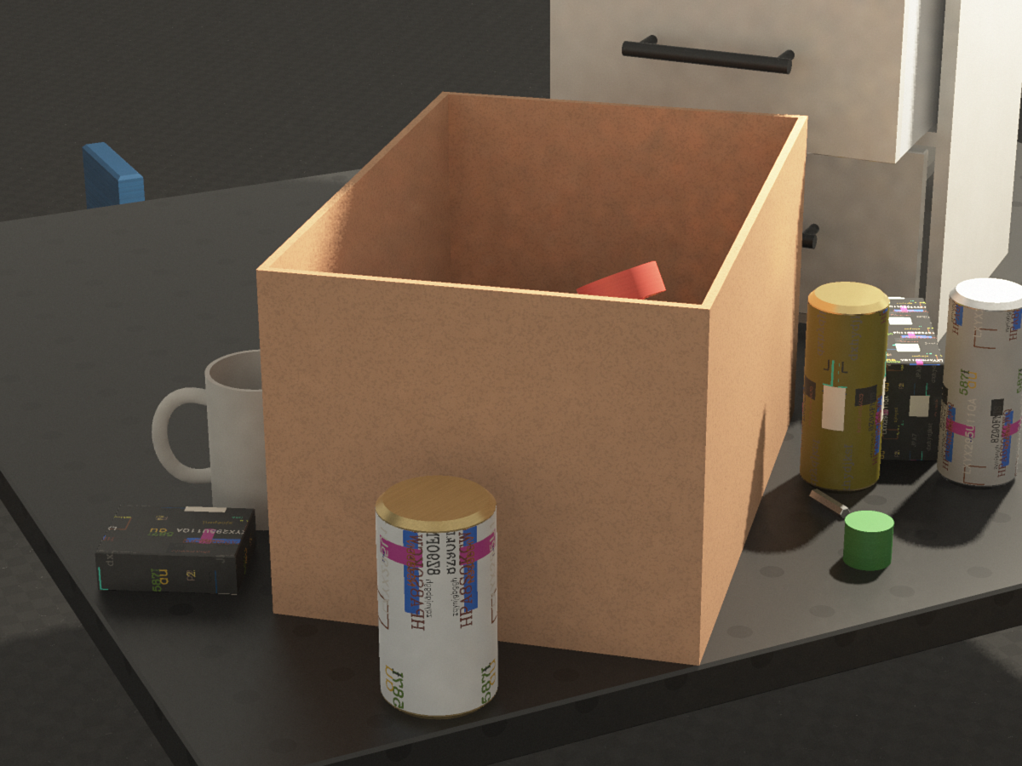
What's the z-distance of the cylinder near [868, 540] from the camera?
A. 0.33 m B. 1.45 m C. 0.70 m
B
Is the separation between the can near [982, 385] and the camera under 3 m?
A. No B. Yes
B
Looking at this photo, is the point at [289, 173] or the point at [426, 264] farther from where the picture was taken?
A. the point at [426, 264] B. the point at [289, 173]
B
